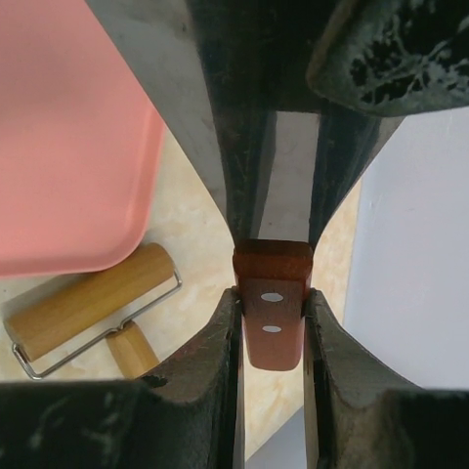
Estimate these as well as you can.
Based on the image, is the wooden rolling pin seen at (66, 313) more than 0.05 meters across? Return JSON.
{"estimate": false}

is the pink board seen at (21, 126) down or up from the wooden rolling pin in the photo? one word answer
Return JSON.
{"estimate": "up"}

right or left: to end up in the horizontal centre of the frame, which way does the wooden rolling pin move? Return JSON.
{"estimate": "right"}

